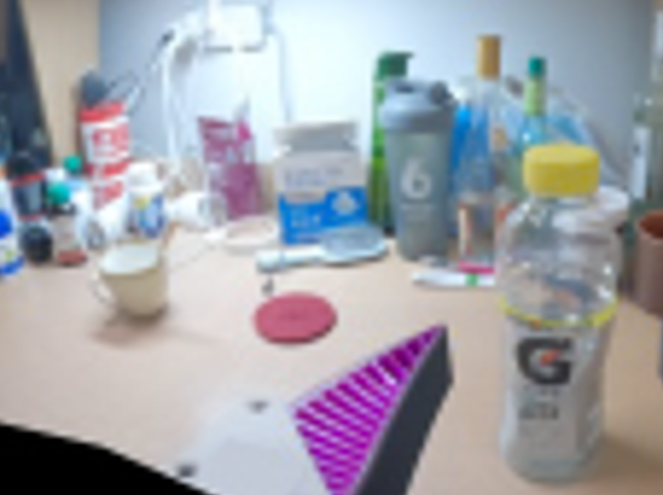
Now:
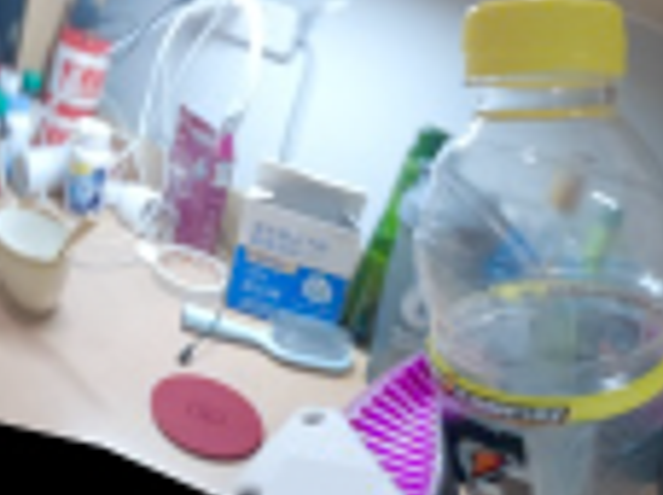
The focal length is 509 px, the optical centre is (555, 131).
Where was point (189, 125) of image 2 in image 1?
[209, 129]
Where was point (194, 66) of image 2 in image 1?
[197, 83]
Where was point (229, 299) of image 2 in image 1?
[285, 238]
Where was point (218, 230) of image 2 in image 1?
[259, 195]
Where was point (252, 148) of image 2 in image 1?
[263, 122]
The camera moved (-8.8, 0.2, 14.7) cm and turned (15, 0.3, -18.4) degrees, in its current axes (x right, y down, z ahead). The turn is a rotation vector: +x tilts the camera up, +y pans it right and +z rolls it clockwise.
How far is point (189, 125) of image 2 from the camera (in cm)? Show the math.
In image 1: (209, 129)
Lens distortion: too large to triangulate
Estimated depth ≈ 48.8 cm
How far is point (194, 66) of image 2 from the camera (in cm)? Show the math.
In image 1: (197, 83)
Lens distortion: too large to triangulate
Estimated depth ≈ 64.2 cm
